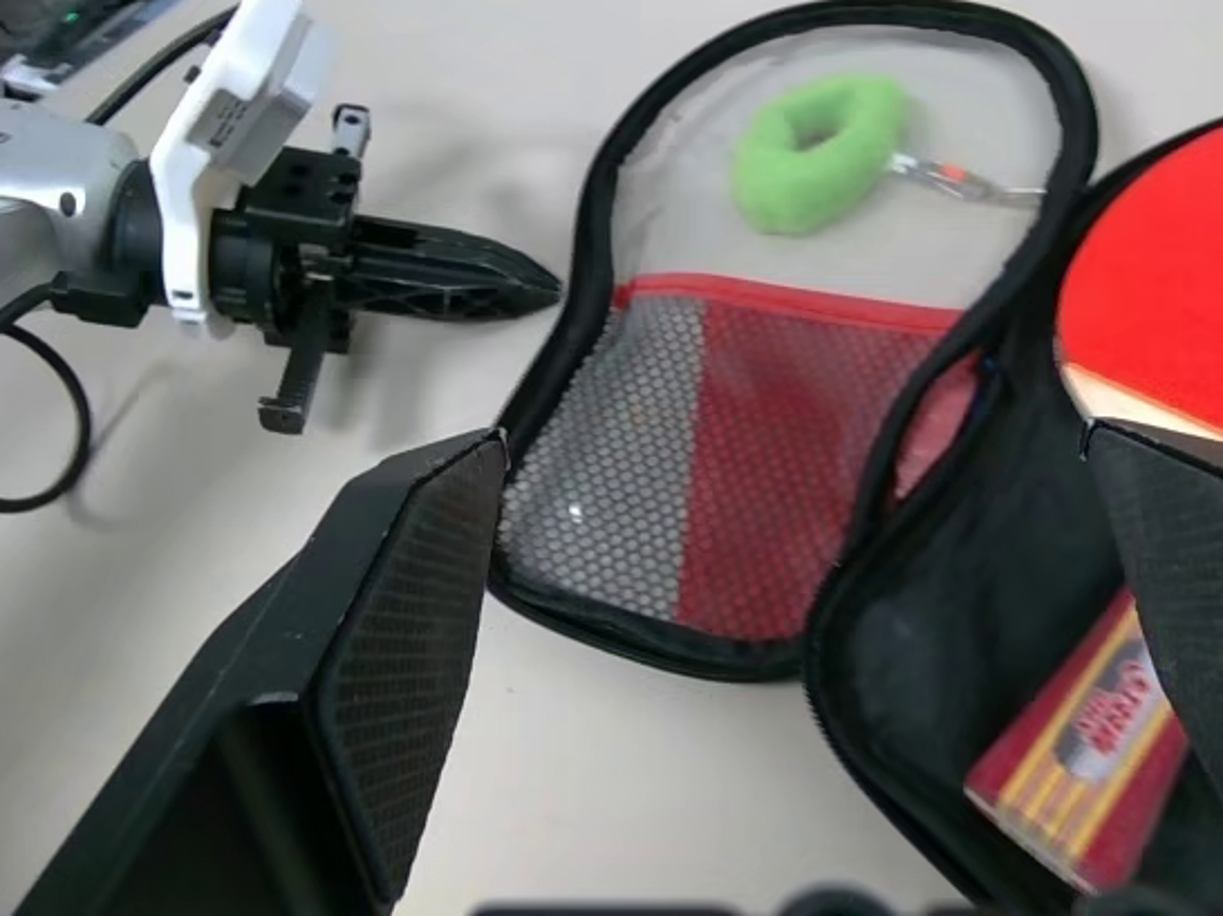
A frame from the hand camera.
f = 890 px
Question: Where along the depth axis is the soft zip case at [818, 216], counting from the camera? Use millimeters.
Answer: 317 mm

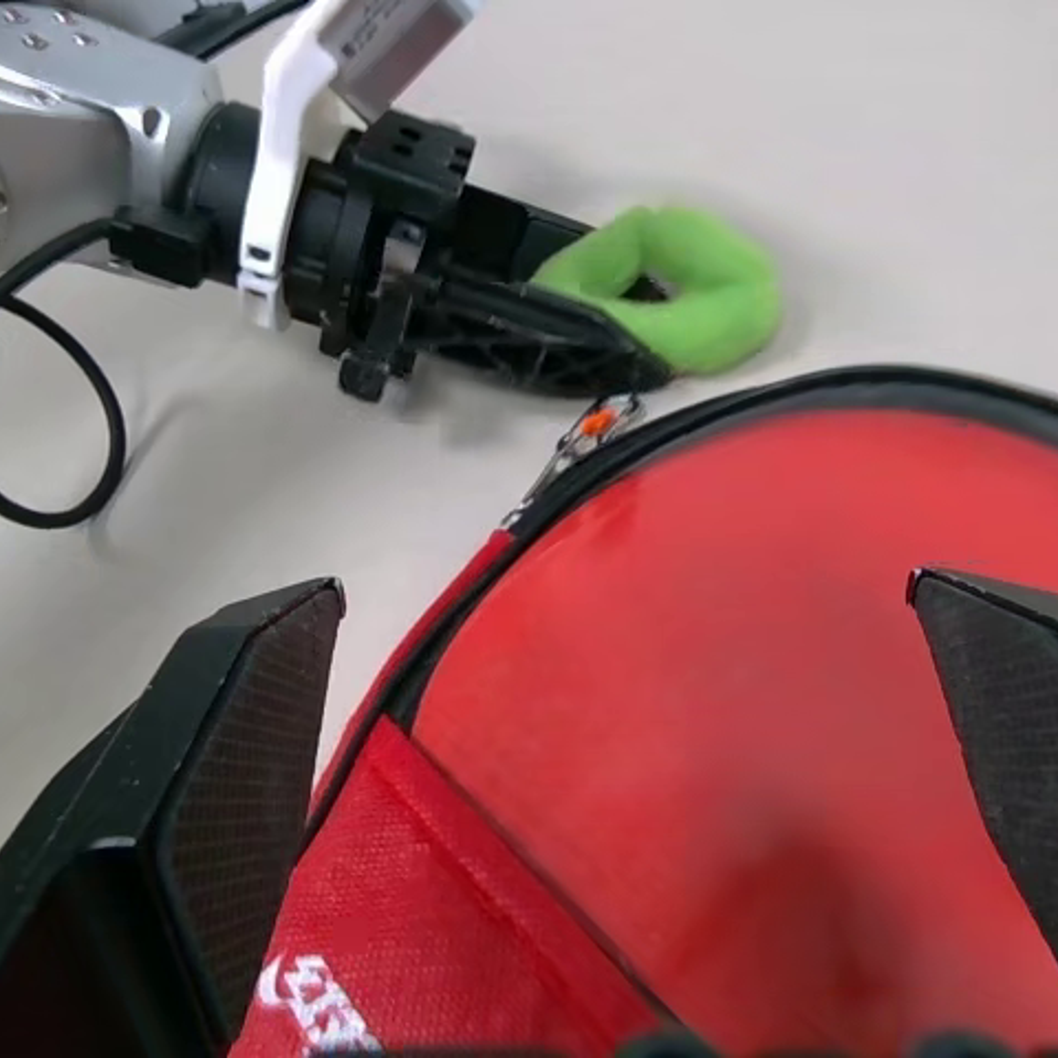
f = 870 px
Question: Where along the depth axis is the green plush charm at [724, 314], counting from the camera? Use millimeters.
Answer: 256 mm

